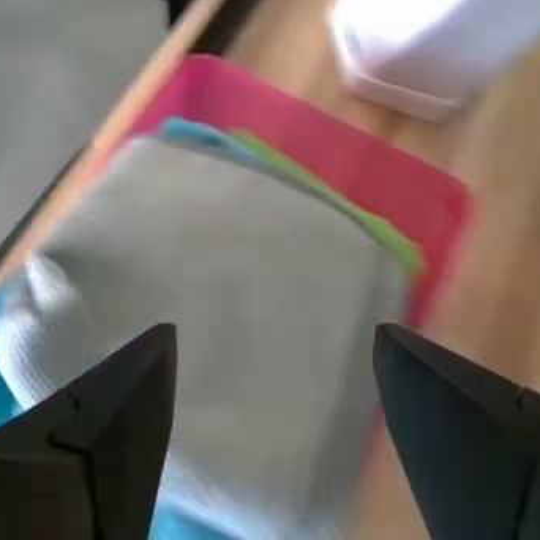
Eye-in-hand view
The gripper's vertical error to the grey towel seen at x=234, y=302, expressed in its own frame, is 28 mm down.
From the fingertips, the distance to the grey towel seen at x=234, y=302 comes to 90 mm.
